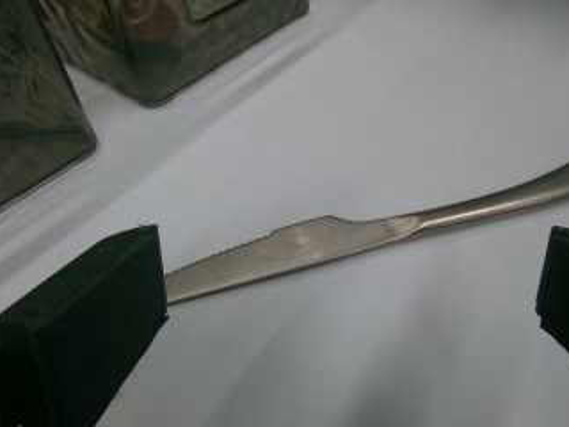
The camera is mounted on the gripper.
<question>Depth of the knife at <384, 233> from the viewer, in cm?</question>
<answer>15.8 centimetres.</answer>
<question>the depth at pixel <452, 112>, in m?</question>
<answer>0.211 metres.</answer>
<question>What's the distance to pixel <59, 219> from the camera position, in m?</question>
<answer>0.167 metres.</answer>
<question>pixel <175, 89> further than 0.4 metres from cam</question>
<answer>No.</answer>
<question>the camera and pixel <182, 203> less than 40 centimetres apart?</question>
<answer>Yes.</answer>
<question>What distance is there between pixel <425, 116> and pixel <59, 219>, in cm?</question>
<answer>18.5 centimetres.</answer>
